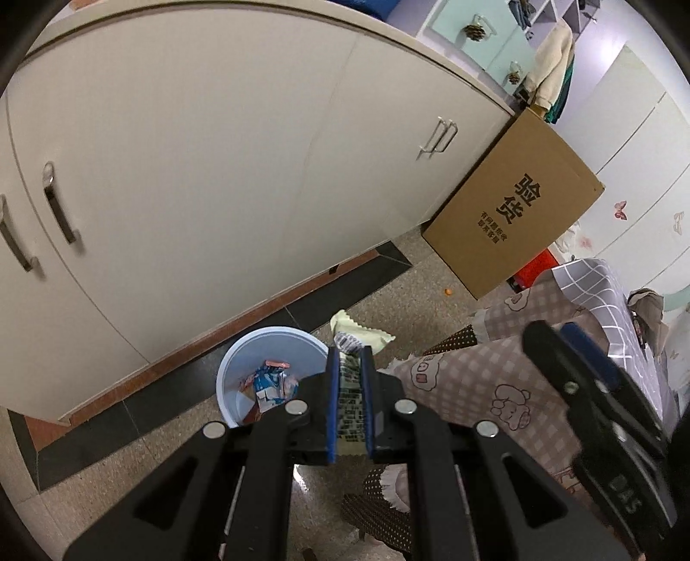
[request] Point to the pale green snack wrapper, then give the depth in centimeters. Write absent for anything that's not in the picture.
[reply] (358, 335), 13.0 centimeters
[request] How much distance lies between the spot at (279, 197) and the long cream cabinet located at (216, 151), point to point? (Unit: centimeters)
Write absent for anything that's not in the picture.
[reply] I'd say 16.2 centimeters.
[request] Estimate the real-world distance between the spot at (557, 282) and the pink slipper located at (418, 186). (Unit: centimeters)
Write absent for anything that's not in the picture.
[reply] absent
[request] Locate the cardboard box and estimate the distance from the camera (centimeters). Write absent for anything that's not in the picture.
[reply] (513, 207), 89.9 centimeters
